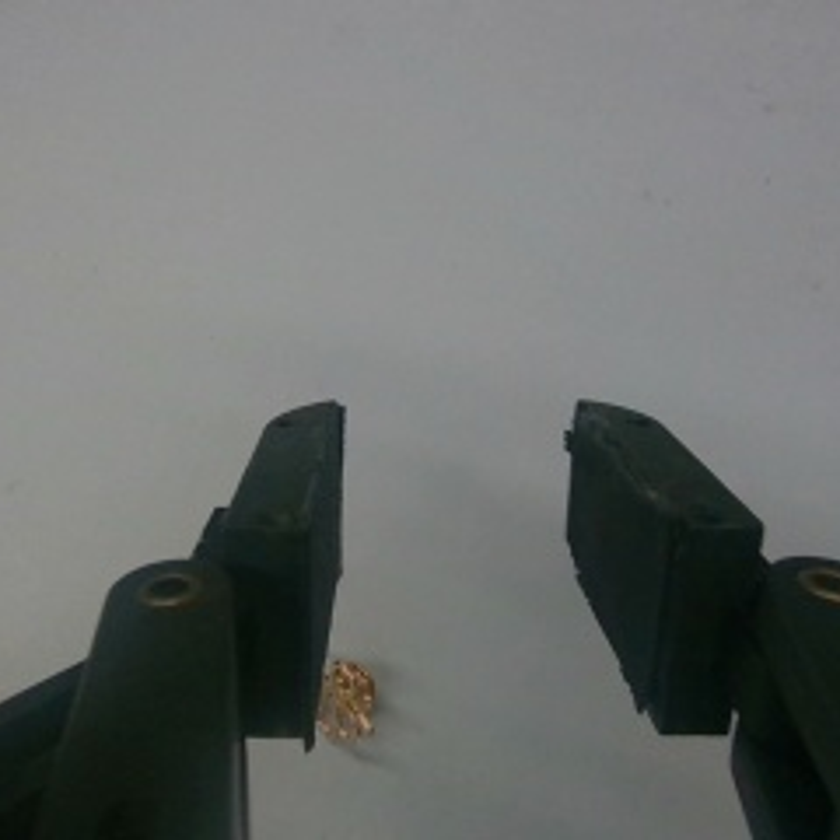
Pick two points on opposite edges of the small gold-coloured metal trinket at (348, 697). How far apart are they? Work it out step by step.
True size ≈ 1.7 cm
Edge pixels: (342, 744), (354, 661)
Size in pixels = √((354 - 342)² + (744 - 661)²) = 84 px
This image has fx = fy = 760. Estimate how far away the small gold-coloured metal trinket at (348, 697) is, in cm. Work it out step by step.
Distance from the camera = focal length · true size / size in pixels = 760 · 1.7 / 84 = 15.4 cm
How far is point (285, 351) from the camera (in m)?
0.208
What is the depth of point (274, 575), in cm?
7.5
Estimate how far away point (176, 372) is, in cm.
20.8
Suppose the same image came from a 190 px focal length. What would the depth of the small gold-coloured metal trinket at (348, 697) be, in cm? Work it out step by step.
Distance from the camera = focal length · true size / size in pixels = 190 · 1.7 / 84 = 3.8 cm
